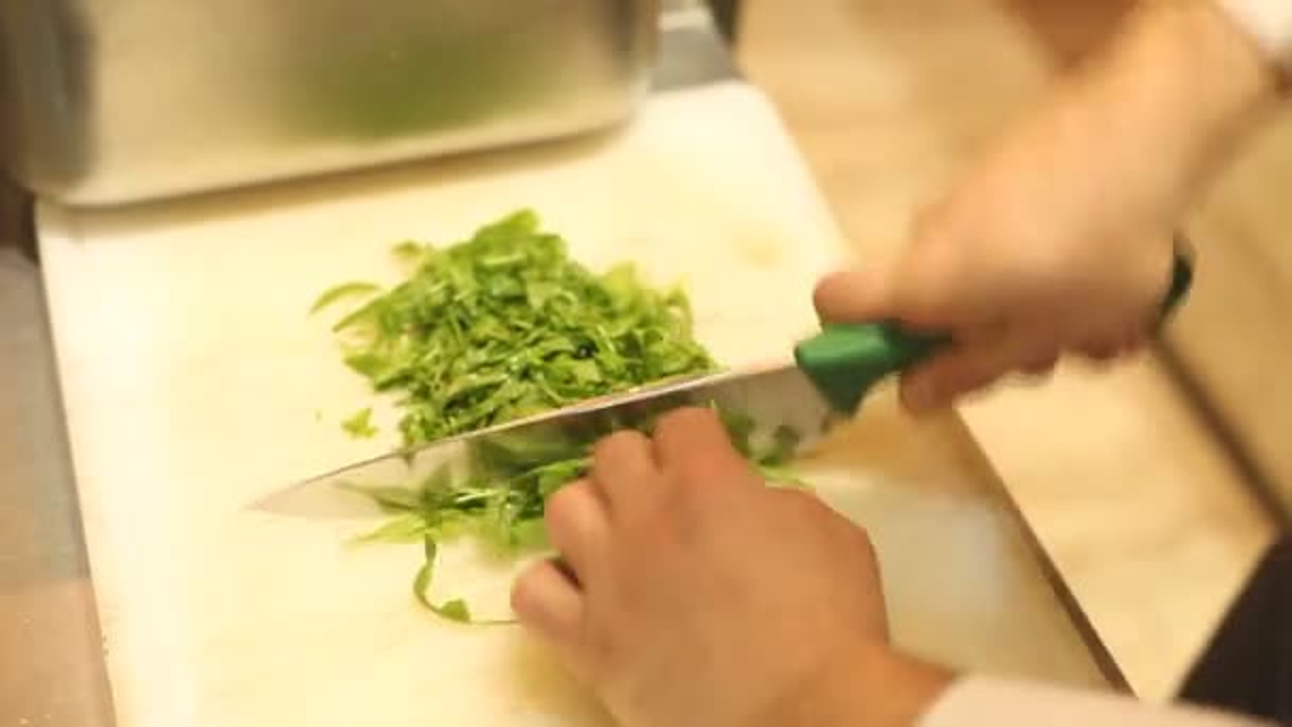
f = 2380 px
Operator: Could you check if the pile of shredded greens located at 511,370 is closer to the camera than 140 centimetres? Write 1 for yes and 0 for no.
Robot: 1
